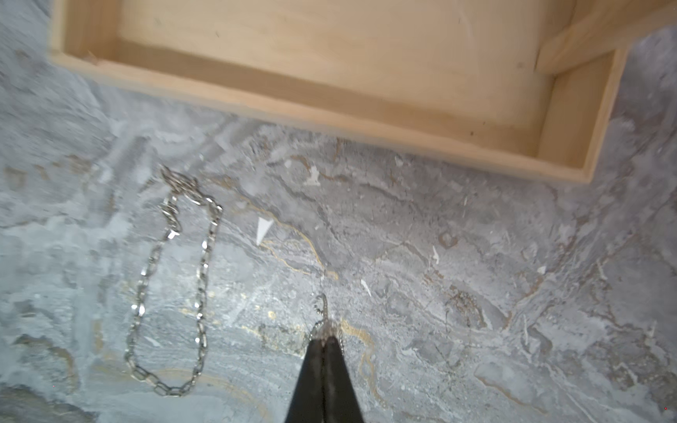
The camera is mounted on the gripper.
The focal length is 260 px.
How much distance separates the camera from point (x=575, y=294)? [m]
roughly 0.206 meters
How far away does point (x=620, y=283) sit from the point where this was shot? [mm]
roughly 208 millimeters
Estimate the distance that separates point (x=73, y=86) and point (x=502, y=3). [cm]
roughly 28.8 centimeters
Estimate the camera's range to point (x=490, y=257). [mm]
roughly 198 millimeters
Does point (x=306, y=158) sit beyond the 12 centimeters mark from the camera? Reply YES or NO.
YES
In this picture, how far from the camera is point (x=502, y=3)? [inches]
roughly 6.8 inches
